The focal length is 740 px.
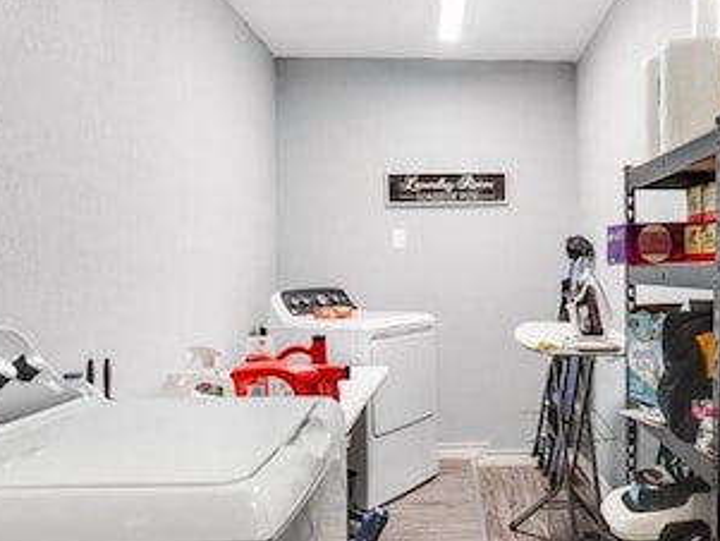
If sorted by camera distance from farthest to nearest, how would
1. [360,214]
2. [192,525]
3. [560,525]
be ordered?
[360,214], [560,525], [192,525]

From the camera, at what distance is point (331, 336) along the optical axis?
373cm

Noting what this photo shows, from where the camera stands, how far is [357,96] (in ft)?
15.3

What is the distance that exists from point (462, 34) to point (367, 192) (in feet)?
3.73

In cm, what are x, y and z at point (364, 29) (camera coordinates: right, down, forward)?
(5, -131, 406)

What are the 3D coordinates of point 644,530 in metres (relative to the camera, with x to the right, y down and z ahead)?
(0.72, 0.65, 1.75)

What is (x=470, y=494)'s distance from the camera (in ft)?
12.8

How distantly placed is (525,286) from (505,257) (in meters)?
0.22

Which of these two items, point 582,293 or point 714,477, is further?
point 582,293

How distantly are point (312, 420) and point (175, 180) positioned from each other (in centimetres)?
218

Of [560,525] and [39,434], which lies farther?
[560,525]

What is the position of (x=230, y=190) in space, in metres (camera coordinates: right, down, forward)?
(-0.61, -0.39, 3.74)

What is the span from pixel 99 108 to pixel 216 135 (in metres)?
1.19

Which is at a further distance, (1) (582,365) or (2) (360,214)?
(2) (360,214)

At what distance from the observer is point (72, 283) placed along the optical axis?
7.18 ft

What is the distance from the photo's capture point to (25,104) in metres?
1.97

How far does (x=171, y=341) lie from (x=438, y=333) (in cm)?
205

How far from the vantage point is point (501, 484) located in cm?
406

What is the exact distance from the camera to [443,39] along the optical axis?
4.15 metres

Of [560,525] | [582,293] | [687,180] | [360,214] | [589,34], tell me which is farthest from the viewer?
[360,214]

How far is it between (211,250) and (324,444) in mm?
2596

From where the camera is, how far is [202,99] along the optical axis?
3355 mm

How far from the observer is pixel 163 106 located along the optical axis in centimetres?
291
